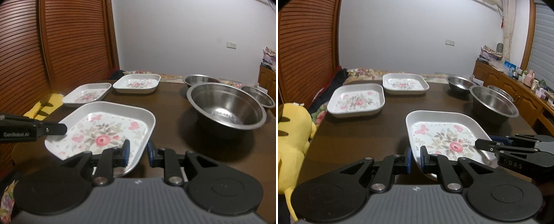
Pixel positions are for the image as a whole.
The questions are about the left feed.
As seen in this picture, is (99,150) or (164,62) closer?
(99,150)

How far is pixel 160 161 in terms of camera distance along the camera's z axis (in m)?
0.09

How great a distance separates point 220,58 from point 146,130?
2.07 meters

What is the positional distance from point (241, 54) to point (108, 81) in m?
2.07

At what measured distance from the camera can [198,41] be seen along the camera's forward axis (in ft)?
5.15

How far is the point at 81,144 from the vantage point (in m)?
0.15

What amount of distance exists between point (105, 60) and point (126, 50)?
1.13 m

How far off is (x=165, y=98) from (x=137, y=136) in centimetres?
21.3

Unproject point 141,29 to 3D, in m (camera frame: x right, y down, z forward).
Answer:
(0.044, -1.379, 1.803)

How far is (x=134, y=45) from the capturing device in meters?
2.01

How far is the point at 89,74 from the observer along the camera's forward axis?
1003 millimetres

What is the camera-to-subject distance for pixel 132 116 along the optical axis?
0.594ft

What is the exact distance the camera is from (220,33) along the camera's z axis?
1.34 m

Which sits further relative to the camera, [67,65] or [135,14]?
[135,14]

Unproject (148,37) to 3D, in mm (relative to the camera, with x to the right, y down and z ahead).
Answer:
(163, -1234, 1841)

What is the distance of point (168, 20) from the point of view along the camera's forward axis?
5.140 ft

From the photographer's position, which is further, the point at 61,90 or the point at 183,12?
the point at 183,12
